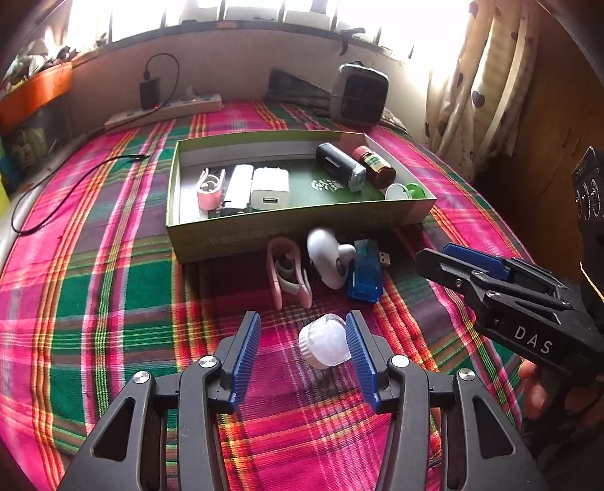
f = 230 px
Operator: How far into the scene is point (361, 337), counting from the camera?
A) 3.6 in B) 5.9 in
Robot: A
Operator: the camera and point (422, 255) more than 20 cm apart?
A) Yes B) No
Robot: B
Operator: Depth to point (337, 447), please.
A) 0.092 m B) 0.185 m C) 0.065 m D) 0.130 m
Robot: A
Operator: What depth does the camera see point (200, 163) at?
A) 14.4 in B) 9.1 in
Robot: B
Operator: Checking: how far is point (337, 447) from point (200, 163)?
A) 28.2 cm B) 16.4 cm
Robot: A
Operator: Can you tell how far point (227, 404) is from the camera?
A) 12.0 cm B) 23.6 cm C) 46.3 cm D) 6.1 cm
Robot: D
